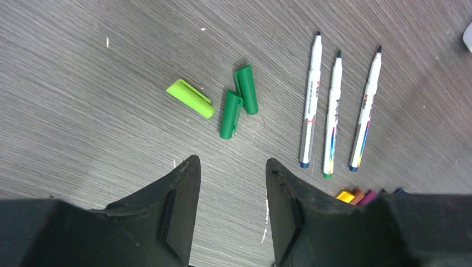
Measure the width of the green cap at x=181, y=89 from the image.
0.6 inches
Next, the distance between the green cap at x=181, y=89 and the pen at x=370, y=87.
7.3 inches
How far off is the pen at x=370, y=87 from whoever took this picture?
9.3 inches
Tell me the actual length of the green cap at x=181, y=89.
1.5 inches
